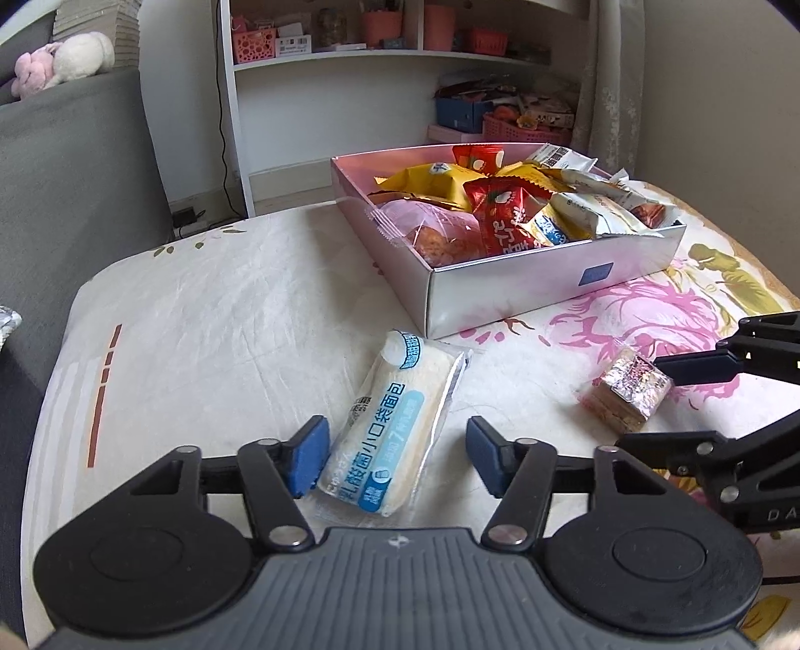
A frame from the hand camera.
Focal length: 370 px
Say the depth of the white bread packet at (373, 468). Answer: 5 inches
